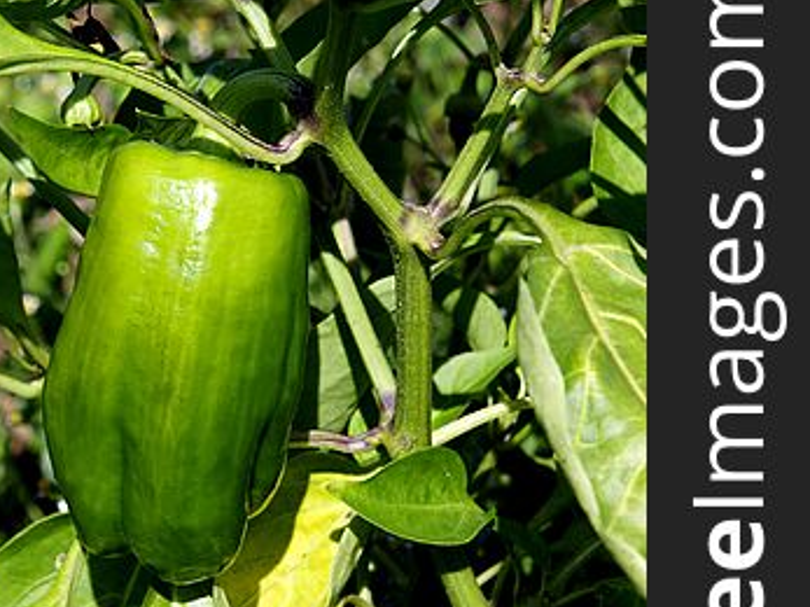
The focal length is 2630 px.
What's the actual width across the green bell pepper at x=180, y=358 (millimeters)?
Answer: Around 59 mm, I'd say.
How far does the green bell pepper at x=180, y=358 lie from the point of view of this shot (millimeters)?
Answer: 626 mm.
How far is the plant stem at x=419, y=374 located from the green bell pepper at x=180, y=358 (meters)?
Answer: They're about 0.071 m apart.
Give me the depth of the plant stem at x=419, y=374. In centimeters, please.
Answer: 66.6 cm or so.
